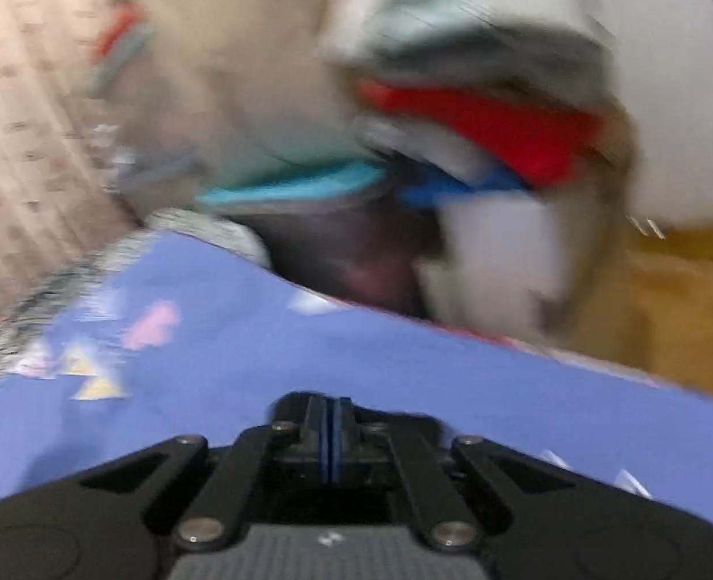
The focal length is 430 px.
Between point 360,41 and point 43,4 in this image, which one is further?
point 43,4

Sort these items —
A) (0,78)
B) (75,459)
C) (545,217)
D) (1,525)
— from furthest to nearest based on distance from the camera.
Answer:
(0,78) → (75,459) → (545,217) → (1,525)

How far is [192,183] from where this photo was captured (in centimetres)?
72.9

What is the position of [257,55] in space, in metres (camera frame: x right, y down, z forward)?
(-0.100, -0.249, 0.395)

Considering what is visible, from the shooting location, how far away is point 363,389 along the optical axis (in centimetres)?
39.6

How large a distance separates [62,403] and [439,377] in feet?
1.572

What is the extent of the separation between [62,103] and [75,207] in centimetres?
33.0

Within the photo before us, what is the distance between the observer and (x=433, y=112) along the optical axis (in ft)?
1.080

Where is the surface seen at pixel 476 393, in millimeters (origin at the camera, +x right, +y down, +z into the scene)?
(104, 88, 352)

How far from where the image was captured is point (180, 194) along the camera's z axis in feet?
2.576

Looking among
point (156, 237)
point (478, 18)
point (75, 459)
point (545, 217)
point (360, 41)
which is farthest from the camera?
point (156, 237)

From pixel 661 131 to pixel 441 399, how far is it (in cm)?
109.1

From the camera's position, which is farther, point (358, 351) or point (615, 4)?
point (615, 4)

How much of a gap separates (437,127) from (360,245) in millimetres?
202

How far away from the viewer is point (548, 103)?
0.287 meters

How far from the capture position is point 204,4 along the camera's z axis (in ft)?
1.287

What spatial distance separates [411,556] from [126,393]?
0.529 meters

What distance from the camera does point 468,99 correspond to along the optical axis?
1.003 feet

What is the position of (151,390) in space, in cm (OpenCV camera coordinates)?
(-25.3, 12.3, 47.4)

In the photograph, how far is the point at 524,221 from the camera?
350 millimetres

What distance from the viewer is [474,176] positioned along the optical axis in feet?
1.144

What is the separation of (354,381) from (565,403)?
0.198m

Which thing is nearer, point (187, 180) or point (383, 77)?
point (383, 77)
